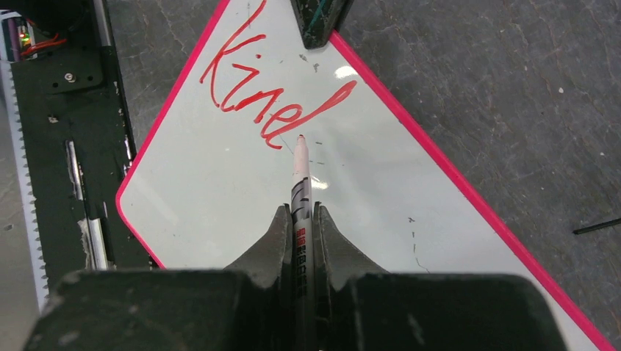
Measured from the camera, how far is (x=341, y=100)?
188 millimetres

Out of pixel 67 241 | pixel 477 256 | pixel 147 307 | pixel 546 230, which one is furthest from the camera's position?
pixel 546 230

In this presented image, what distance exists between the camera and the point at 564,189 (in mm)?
405

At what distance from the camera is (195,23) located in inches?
15.78

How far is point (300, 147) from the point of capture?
0.174 metres

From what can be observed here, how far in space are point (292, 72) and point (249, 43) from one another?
3.6 cm

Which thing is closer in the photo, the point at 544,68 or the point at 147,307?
the point at 147,307

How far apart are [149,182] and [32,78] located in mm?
232

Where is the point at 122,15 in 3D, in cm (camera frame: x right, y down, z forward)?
(-23.9, -20.4, 40.0)

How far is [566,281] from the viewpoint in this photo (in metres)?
0.391

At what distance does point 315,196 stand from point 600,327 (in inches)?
16.71

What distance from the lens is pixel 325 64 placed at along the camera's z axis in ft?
0.608

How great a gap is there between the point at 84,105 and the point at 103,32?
0.317 feet

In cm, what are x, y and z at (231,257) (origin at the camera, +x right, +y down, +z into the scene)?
(-7.2, 7.4, 28.7)

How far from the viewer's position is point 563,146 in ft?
1.349

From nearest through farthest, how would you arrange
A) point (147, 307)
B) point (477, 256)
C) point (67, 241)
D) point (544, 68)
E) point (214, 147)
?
point (147, 307), point (477, 256), point (214, 147), point (67, 241), point (544, 68)

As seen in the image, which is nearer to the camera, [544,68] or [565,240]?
[565,240]

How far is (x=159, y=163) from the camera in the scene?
0.284m

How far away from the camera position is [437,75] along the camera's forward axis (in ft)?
1.354

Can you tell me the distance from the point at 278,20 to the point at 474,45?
340mm

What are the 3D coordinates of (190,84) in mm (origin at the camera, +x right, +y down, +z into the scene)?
(-90, -68, 238)

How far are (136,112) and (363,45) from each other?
0.298m
